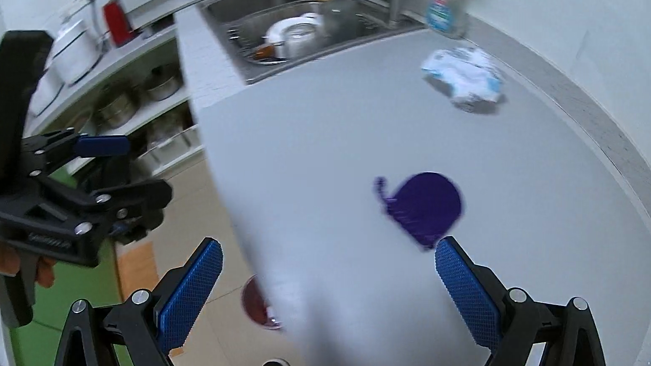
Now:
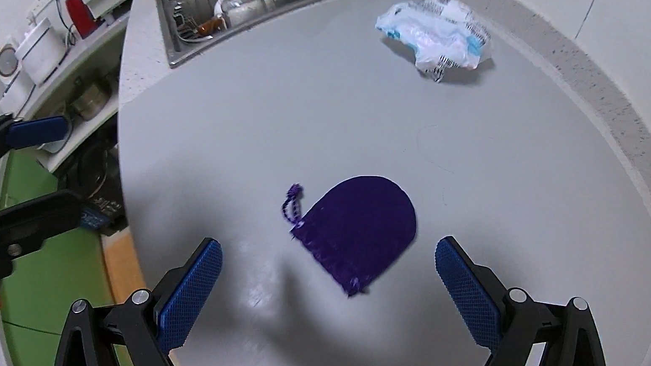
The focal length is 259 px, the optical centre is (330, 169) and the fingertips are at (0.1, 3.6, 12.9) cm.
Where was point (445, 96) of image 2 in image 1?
[473, 122]
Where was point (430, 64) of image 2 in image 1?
[463, 99]
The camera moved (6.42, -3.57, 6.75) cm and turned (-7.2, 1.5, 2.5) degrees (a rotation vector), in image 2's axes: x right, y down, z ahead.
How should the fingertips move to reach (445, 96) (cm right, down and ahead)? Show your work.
Same point in image 1: (473, 122)
Lens distortion: too large to triangulate
Estimated depth ≈ 21.9 cm
Right of the camera ≈ 10.8 cm
Down from the camera ≈ -6.8 cm
Offset = (right, down, depth) − fingertips = (10.8, -6.8, 21.9) − (0.1, 3.6, 12.9) = (10.7, -10.4, 9.0) cm
Between the fingers? no
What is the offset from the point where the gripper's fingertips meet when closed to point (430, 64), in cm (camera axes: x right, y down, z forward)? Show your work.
Same point in image 1: (463, 99)
Lens distortion: too large to triangulate
Estimated depth ≈ 21.2 cm
Right of the camera ≈ 9.2 cm
Down from the camera ≈ -9.6 cm
Offset = (right, down, depth) − fingertips = (9.2, -9.6, 21.2) − (0.1, 3.6, 12.9) = (9.1, -13.2, 8.3) cm
Between the fingers? no
